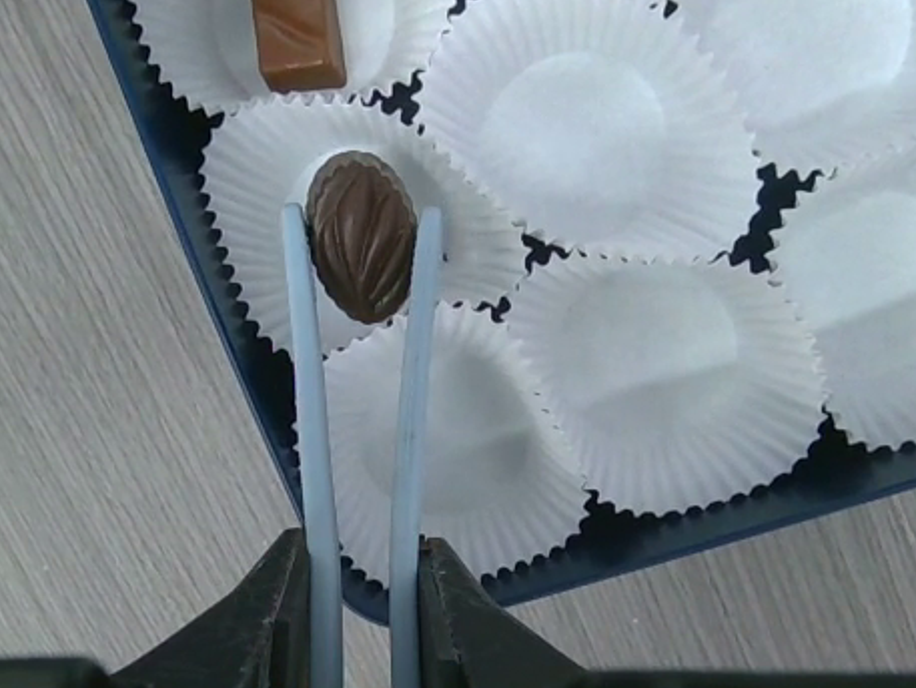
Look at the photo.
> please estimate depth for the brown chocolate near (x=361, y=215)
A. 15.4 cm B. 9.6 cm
A
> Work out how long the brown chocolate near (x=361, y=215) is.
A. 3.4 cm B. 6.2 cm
A
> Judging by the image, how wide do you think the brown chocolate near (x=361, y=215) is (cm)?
2.0 cm
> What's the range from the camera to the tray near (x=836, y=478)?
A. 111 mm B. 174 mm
B
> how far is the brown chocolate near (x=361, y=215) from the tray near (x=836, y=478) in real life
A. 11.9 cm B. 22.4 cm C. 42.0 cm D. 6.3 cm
A
